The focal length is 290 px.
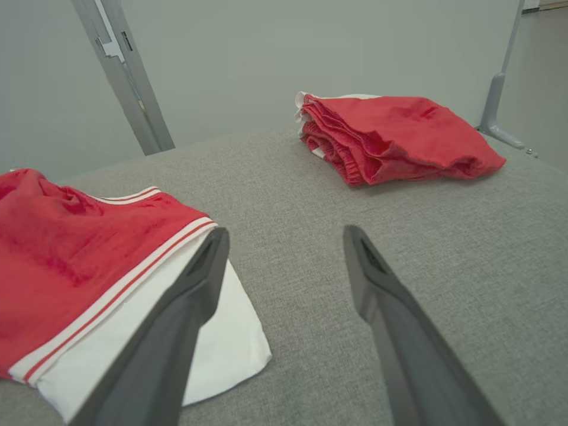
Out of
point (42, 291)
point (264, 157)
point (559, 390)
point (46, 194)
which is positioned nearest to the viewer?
point (559, 390)

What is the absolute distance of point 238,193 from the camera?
28.8 cm

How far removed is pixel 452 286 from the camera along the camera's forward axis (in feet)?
0.630

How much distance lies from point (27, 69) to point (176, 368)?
29.08 inches

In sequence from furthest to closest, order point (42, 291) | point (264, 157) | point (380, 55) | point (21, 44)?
1. point (380, 55)
2. point (21, 44)
3. point (264, 157)
4. point (42, 291)

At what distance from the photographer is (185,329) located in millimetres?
71

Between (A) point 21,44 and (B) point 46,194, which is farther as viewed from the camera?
(A) point 21,44

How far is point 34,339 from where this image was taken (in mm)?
178

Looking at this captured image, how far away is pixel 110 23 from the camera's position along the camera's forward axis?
539 mm

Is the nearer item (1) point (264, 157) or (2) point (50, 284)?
(2) point (50, 284)

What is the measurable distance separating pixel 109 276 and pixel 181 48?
56.0 centimetres

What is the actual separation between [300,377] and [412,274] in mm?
100

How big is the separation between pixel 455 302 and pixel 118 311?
8.72 inches

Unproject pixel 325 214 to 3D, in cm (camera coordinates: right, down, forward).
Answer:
(3.6, 0.1, 25.2)

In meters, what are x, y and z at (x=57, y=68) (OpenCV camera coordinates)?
(-0.451, -0.287, 0.550)

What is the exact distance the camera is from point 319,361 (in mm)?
164

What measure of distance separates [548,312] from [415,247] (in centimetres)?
8.4

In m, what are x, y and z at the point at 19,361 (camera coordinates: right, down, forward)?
(-0.160, 0.090, 0.165)

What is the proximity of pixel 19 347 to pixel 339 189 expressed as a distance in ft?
0.872

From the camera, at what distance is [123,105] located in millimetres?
626

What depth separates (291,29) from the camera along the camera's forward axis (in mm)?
643

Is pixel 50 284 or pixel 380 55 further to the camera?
pixel 380 55

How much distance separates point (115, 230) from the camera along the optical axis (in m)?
0.227
